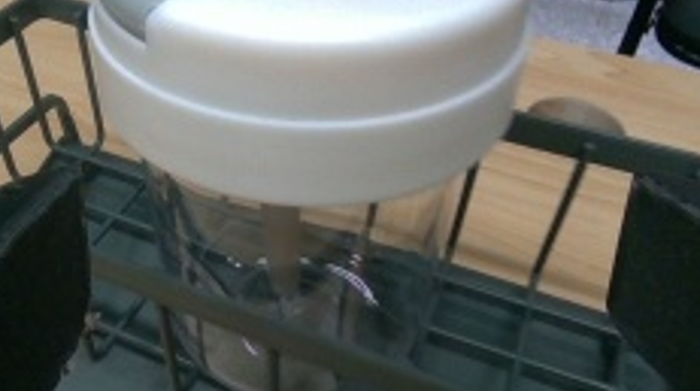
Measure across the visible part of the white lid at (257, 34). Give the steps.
Actual size ≈ 7.4 cm
Opposite edges: (92, 34), (525, 34)
Apparent size = 525 - 92 = 433 px
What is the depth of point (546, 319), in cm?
20.3
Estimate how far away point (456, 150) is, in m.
0.109
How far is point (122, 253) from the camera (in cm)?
23.7
